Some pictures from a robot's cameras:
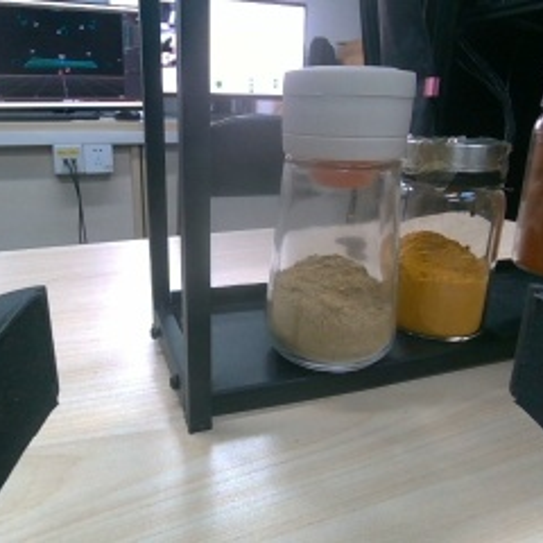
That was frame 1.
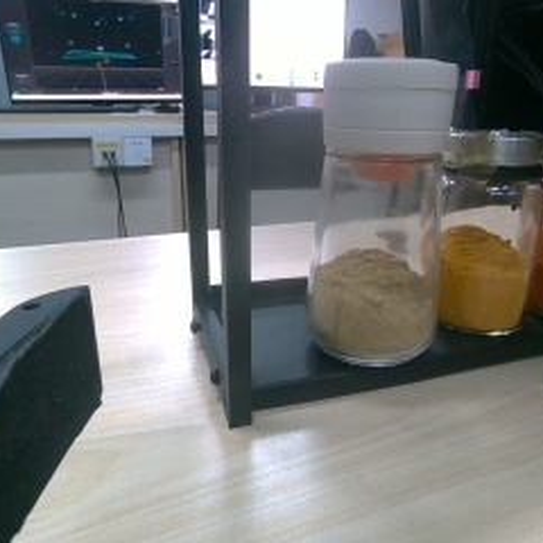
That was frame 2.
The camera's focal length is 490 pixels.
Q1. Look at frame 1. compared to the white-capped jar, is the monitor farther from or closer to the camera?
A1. farther

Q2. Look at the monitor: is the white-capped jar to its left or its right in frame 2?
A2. right

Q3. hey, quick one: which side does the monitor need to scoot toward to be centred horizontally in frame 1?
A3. right

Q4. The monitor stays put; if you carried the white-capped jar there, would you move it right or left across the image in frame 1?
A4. left

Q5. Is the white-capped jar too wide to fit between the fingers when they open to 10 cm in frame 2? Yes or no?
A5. no

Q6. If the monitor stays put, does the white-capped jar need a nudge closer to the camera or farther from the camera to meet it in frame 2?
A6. farther

